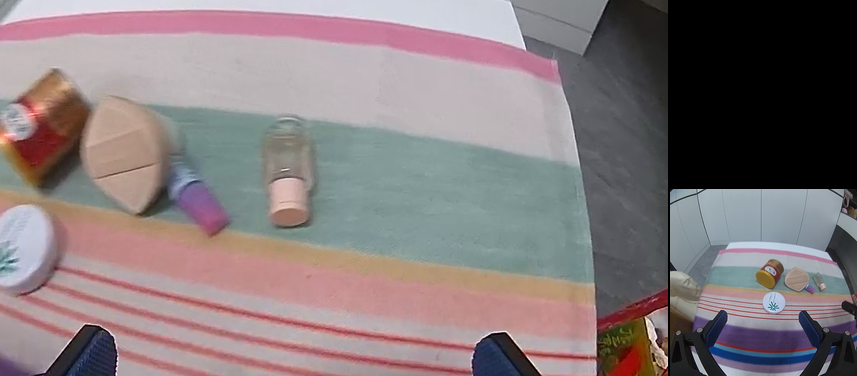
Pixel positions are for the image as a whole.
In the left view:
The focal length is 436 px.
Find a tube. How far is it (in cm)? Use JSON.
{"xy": [198, 200], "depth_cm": 23.6}
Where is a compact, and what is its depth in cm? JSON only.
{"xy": [19, 249], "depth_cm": 22.5}
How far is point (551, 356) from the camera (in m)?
0.192
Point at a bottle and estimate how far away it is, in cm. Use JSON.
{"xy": [288, 172], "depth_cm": 23.2}
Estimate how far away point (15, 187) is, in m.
0.268
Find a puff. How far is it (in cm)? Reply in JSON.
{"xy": [124, 157], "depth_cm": 23.0}
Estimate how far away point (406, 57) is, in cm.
30.3
